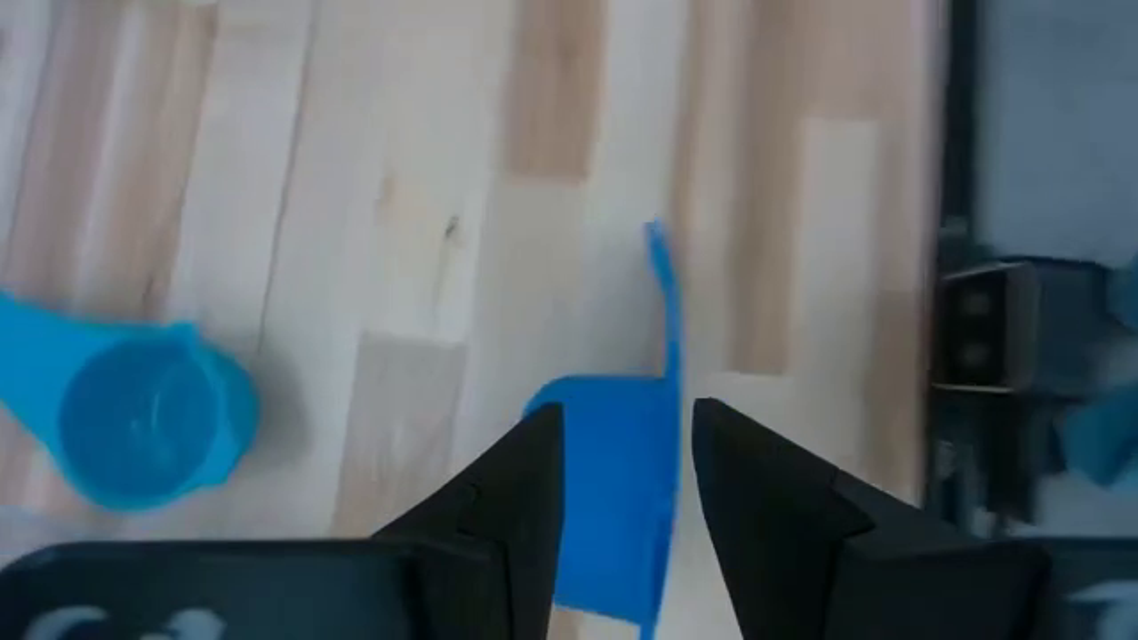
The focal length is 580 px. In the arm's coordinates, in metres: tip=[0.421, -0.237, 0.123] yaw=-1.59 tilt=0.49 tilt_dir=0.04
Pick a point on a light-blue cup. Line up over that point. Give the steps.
Light-blue cup: at (132, 399)
Spot straight below the gripper: (610, 417)
Error right in the image ≈ -0.189 m
Error up in the image ≈ 0.007 m
Image right, in the arm's axes = (cos(yaw), sin(yaw)) = (cos(-1.59), sin(-1.59)) = (-0.019, -1.000)
Image up, in the arm's axes = (-sin(yaw), cos(yaw)) = (1.000, -0.019)
Move = error right * image right + error up * image up = -0.189 * (-0.019, -1.000) + 0.007 * (1.000, -0.019) = (0.011, 0.189) m
New position = tip + move = (0.421, -0.237) + (0.011, 0.189) = (0.432, -0.048) m
Distance to move = sqrt(0.011^2 + 0.189^2) = 0.189 m
Already lined up (within 0.02 m)? 0.189 >= 0.02, so no
